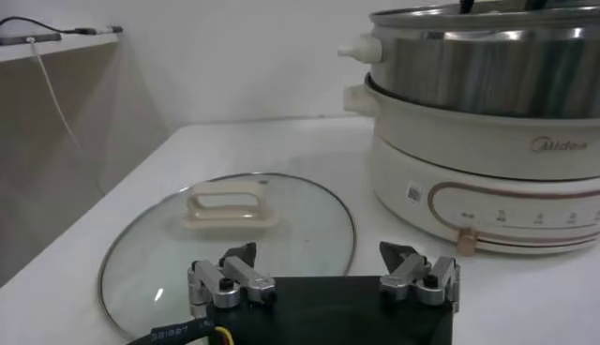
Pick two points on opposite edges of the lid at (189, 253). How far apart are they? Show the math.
True span ≈ 28.7 cm
Endpoints: (98, 281), (345, 206)
Apparent span = √((345 - 98)² + (281 - 206)²) = 258 px
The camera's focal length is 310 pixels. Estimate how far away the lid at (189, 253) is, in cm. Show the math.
Distance = focal length × true span / apparent span = 310 × 28.7 / 258 = 34.5 cm
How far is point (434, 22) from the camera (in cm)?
24.0
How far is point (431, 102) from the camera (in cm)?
27.0
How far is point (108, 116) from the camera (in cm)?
73.4
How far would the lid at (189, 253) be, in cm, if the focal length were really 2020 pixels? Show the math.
Distance = focal length × true span / apparent span = 2020 × 28.7 / 258 = 224.7 cm
